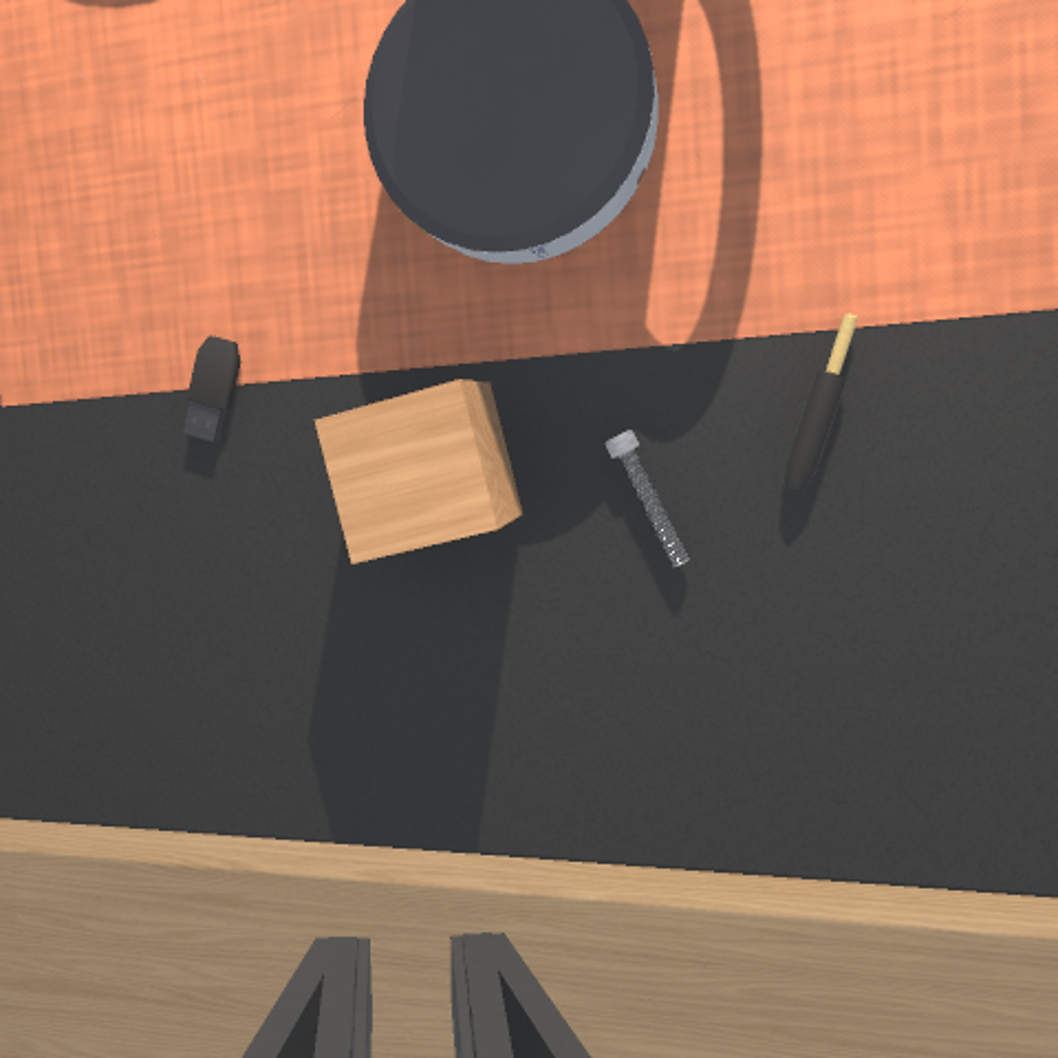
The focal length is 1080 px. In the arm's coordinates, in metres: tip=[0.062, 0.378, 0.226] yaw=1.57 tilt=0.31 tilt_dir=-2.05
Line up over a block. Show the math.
Block: pixel (419, 470)
Where the gripper would land: (614, 576)
Error right in the image ≈ -0.052 m
Error up in the image ≈ 0.037 m
Image right, in the arm's axes = (cos(yaw), sin(yaw)) = (cos(1.57), sin(1.57)) = (0.001, 1.000)
Image up, in the arm's axes = (-sin(yaw), cos(yaw)) = (-1.000, 0.001)
Move = error right · image right + error up · image up = -0.052 · (0.001, 1.000) + 0.037 · (-1.000, 0.001) = (-0.037, -0.052) m
Target = tip + move = (0.062, 0.378) + (-0.037, -0.052) = (0.025, 0.326) m
Length of the move = √((-0.037)² + (-0.052)²) = 0.064 m
Lined up already (within 0.02 m)? 0.064 ≥ 0.02, so no
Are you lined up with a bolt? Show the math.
Bolt: pixel (646, 492)
Where the gripper would land: (614, 576)
Error right in the image ≈ 0.011 m
Error up in the image ≈ 0.027 m
Image right, in the arm's axes = (cos(yaw), sin(yaw)) = (cos(1.57), sin(1.57)) = (0.001, 1.000)
Image up, in the arm's axes = (-sin(yaw), cos(yaw)) = (-1.000, 0.001)
Move = error right · image right + error up · image up = 0.011 · (0.001, 1.000) + 0.027 · (-1.000, 0.001) = (-0.027, 0.011) m
Target = tip + move = (0.062, 0.378) + (-0.027, 0.011) = (0.035, 0.389) m
Length of the move = √((-0.027)² + 0.011²) = 0.029 m
Lined up (within 0.02 m)? 0.029 ≥ 0.02, so no
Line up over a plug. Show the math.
Plug: pixel (212, 386)
Where the gripper would land: (614, 576)
Error right in the image ≈ -0.135 m
Error up in the image ≈ 0.065 m
Image right, in the arm's axes = (cos(yaw), sin(yaw)) = (cos(1.57), sin(1.57)) = (0.001, 1.000)
Image up, in the arm's axes = (-sin(yaw), cos(yaw)) = (-1.000, 0.001)
Move = error right · image right + error up · image up = -0.135 · (0.001, 1.000) + 0.065 · (-1.000, 0.001) = (-0.065, -0.135) m
Target = tip + move = (0.062, 0.378) + (-0.065, -0.135) = (-0.003, 0.243) m
Length of the move = √((-0.065)² + (-0.135)²) = 0.150 m
Lined up already (within 0.02 m)? 0.150 ≥ 0.02, so no
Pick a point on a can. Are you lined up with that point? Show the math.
Can: pixel (512, 120)
Where the gripper would land: (614, 576)
Error right in the image ≈ -0.025 m
Error up in the image ≈ 0.136 m
Image right, in the arm's axes = (cos(yaw), sin(yaw)) = (cos(1.57), sin(1.57)) = (0.001, 1.000)
Image up, in the arm's axes = (-sin(yaw), cos(yaw)) = (-1.000, 0.001)
Move = error right · image right + error up · image up = -0.025 · (0.001, 1.000) + 0.136 · (-1.000, 0.001) = (-0.136, -0.025) m
Target = tip + move = (0.062, 0.378) + (-0.136, -0.025) = (-0.074, 0.353) m
Length of the move = √((-0.136)² + (-0.025)²) = 0.138 m
Lined up (within 0.02 m)? 0.138 ≥ 0.02, so no
